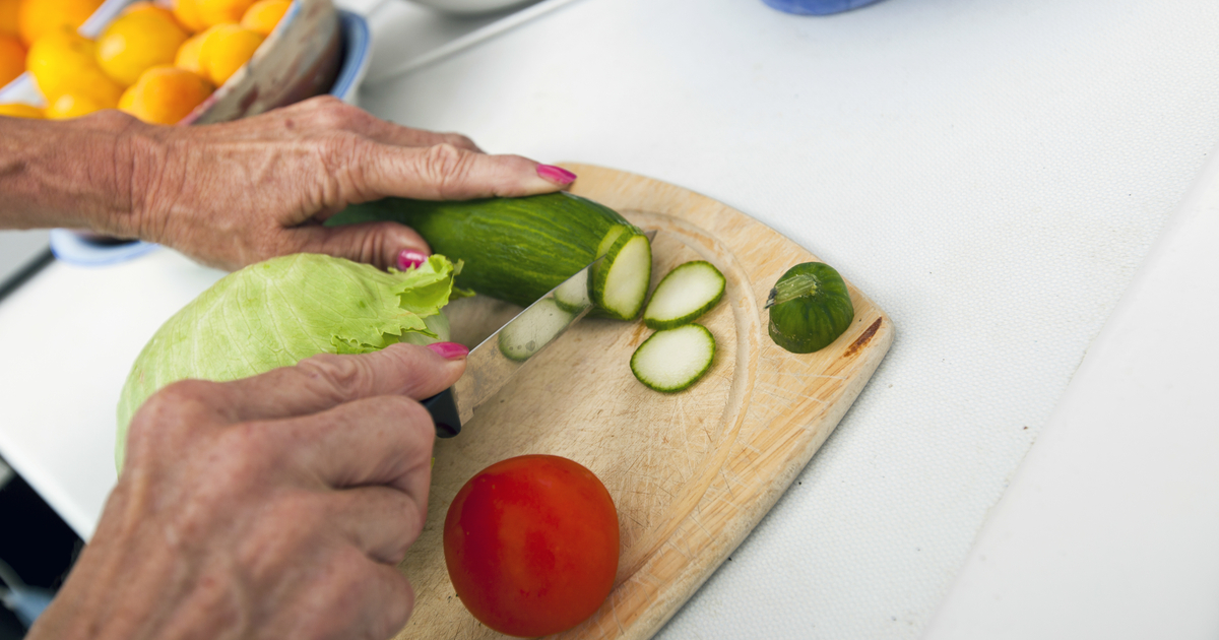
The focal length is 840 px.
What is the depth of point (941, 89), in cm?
40.5
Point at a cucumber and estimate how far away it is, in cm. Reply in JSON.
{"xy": [526, 245], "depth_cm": 38.2}
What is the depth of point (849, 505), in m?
0.297
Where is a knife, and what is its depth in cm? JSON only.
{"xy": [511, 349], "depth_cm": 35.4}
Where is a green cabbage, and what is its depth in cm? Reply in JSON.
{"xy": [287, 322], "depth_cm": 33.6}
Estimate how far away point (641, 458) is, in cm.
33.2
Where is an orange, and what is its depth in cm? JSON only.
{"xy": [69, 68], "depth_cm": 48.5}
